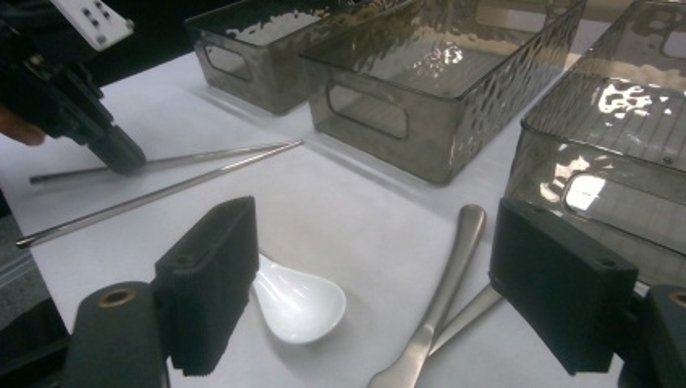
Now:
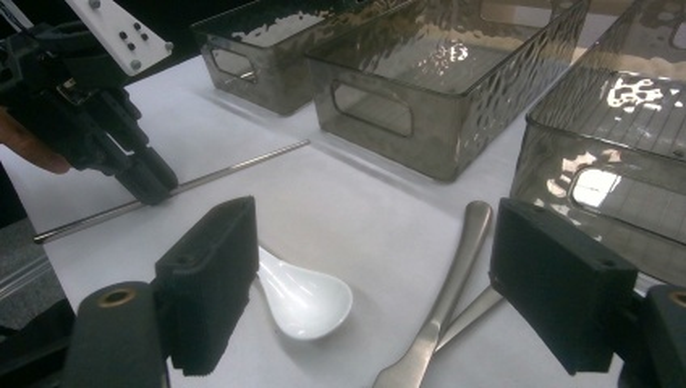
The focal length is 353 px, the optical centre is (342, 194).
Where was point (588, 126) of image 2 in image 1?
[580, 132]
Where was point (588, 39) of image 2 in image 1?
[581, 45]
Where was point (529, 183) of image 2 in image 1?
[523, 187]
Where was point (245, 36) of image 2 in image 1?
[239, 33]
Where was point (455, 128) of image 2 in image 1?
[450, 131]
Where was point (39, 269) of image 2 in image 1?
[23, 266]
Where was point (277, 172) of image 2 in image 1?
[270, 172]
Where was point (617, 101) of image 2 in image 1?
[608, 107]
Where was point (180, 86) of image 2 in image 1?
[172, 83]
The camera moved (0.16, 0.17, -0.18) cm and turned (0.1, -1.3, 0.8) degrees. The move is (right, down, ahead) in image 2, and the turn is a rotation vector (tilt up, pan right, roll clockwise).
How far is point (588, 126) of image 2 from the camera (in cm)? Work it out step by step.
Same point in image 1: (580, 132)
Lens distortion: small
With the camera's turn undone = (580, 132) rotated by (-0.1, 1.3, -0.8) degrees = (591, 128)
Disparity in x = 591 − 588 = 3 px, too small to triangulate
Depth ≈ 30.5 cm
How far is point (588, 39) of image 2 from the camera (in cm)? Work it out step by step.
Same point in image 1: (581, 45)
Lens distortion: small
With the camera's turn undone = (581, 45) rotated by (-0.1, 1.3, -0.8) degrees = (591, 40)
Disparity in x = 591 − 588 = 3 px, too small to triangulate
Depth ≈ 39.4 cm
